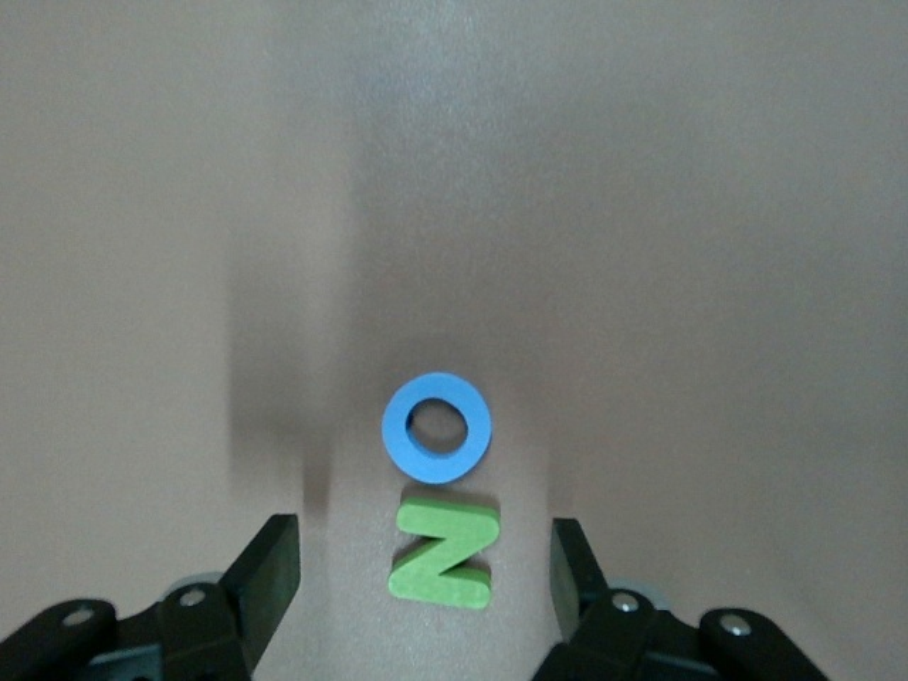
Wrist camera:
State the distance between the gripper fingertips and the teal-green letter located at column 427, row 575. About 0.007 metres.
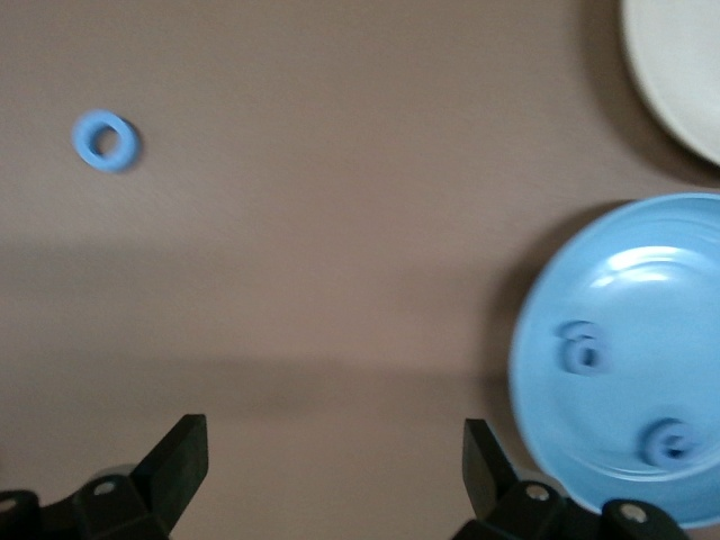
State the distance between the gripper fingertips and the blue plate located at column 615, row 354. About 0.202 metres.
